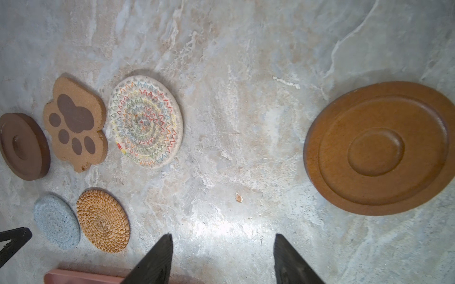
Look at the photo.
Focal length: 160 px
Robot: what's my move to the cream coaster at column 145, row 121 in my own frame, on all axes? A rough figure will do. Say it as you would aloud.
Left by nine centimetres, up by three centimetres and forward by thirteen centimetres.
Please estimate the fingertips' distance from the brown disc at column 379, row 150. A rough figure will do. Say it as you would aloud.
Sixteen centimetres.
